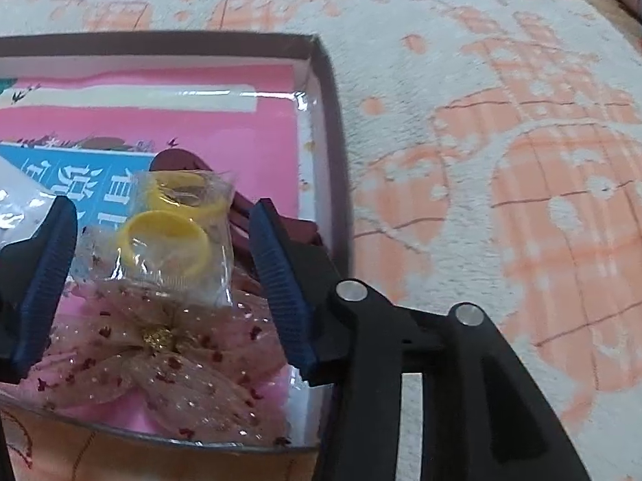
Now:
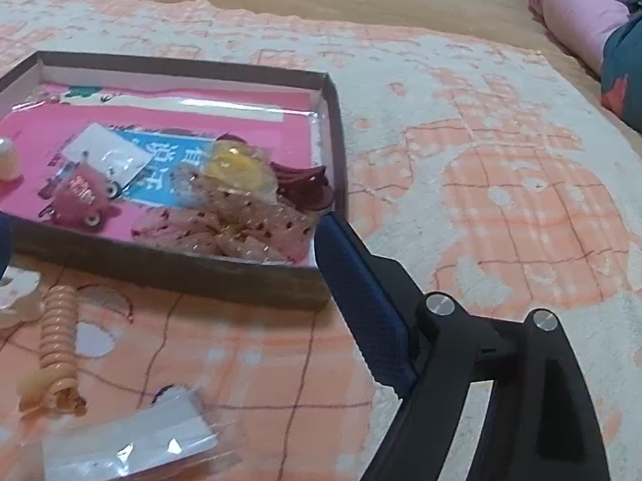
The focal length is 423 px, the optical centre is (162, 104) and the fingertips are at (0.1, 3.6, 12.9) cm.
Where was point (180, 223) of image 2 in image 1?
[73, 347]
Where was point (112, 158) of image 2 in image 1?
[6, 203]
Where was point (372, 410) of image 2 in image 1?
out of view
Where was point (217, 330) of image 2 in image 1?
out of view
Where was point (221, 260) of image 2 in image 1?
[138, 432]
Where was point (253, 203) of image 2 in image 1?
[191, 309]
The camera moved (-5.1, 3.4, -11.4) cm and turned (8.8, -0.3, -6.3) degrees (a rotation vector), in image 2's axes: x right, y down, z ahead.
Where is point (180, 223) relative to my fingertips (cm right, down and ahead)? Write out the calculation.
Match in image 1: (73, 347)
Lens distortion: too large to triangulate
Depth ≈ 22.9 cm
Right of the camera ≈ 1.0 cm
Down from the camera ≈ 6.6 cm
From the fingertips = (right, down, depth) - fingertips = (1.0, 6.6, 22.9) - (0.1, 3.6, 12.9) = (0.9, 3.0, 10.0) cm
Between the fingers? no
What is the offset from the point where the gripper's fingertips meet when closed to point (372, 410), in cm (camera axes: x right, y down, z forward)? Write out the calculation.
Match in image 1: out of view, so can't triangulate
Depth ≈ 13.7 cm
Right of the camera ≈ 9.6 cm
Down from the camera ≈ 14.0 cm
From the fingertips = (right, down, depth) - fingertips = (9.6, 14.0, 13.7) - (0.1, 3.6, 12.9) = (9.5, 10.4, 0.8) cm
Between the fingers? no
